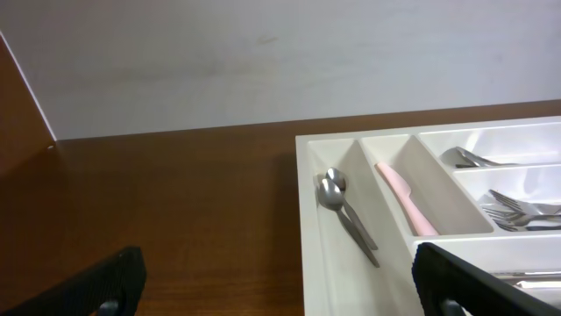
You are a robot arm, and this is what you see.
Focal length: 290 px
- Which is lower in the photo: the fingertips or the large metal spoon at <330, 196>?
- The fingertips are lower in the photo.
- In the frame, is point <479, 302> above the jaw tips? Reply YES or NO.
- NO.
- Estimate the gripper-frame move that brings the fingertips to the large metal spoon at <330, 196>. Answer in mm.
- Move 62 millimetres to the right, 131 millimetres down and 235 millimetres forward.
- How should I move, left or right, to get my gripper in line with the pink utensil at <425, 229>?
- Easy: right.
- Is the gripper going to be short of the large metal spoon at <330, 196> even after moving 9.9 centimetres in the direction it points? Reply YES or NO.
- YES.
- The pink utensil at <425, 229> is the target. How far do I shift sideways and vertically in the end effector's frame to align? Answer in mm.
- To line the gripper up with the pink utensil at <425, 229> in its own frame, it should move 159 millimetres to the right and 135 millimetres down.
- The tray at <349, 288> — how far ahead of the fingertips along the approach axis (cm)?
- It's 11.5 centimetres.
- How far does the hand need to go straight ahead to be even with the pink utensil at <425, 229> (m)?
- Something like 0.175 metres.
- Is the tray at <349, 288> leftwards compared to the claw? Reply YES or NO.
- NO.
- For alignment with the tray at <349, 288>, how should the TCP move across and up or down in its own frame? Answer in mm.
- To line the gripper up with the tray at <349, 288> in its own frame, it should move 64 millimetres to the right and 155 millimetres down.
